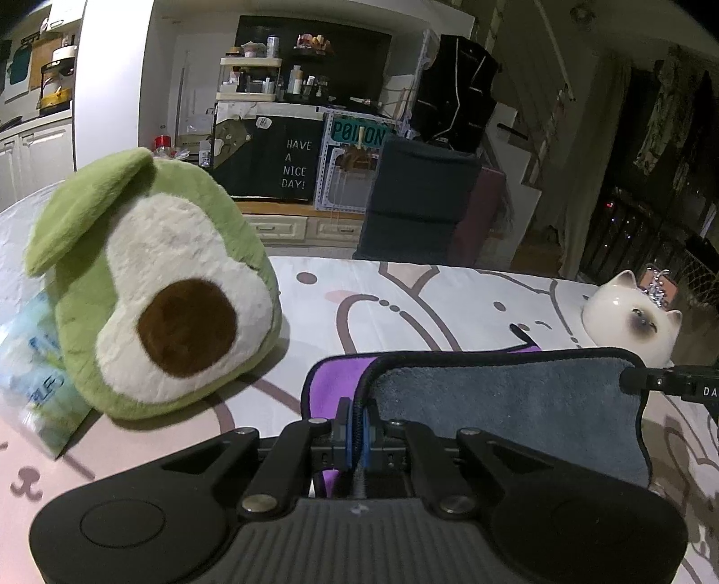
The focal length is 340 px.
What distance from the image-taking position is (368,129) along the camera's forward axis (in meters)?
1.598

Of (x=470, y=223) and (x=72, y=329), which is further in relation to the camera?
(x=470, y=223)

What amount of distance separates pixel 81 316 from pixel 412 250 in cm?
111.8

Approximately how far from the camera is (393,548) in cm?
4.8

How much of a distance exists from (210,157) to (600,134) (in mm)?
2956

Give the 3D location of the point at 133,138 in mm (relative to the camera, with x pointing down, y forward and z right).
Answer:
(-988, 1242, -1171)

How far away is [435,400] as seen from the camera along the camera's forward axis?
0.177 m

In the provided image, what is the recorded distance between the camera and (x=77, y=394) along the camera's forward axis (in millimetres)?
165

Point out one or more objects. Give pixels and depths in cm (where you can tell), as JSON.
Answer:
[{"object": "green avocado plush", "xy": [148, 292], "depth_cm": 17.4}, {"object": "plastic pack", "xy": [32, 373]}, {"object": "dark chair", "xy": [418, 202], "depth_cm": 104.0}]

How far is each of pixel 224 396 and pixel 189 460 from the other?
0.580ft

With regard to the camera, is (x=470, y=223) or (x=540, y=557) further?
(x=470, y=223)

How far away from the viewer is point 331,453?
0.324ft

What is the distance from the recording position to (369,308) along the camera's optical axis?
36.5cm

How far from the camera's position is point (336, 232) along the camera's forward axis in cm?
194.4

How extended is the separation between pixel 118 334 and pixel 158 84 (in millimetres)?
2015

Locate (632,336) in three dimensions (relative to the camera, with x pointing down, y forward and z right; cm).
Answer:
(1.2, 36.4, 39.5)

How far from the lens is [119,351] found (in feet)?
0.537
